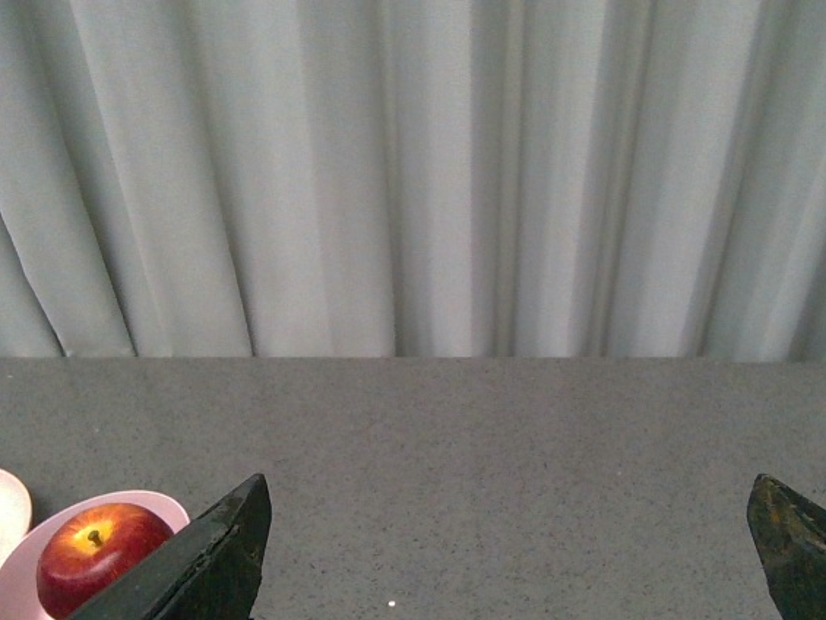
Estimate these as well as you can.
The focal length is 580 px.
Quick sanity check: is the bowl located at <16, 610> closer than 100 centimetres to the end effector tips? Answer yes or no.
yes

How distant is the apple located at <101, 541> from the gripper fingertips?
around 35.0 centimetres

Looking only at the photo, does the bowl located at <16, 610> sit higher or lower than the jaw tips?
lower

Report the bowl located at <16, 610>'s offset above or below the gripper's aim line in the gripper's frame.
26.0 centimetres down

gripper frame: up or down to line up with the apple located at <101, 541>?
down

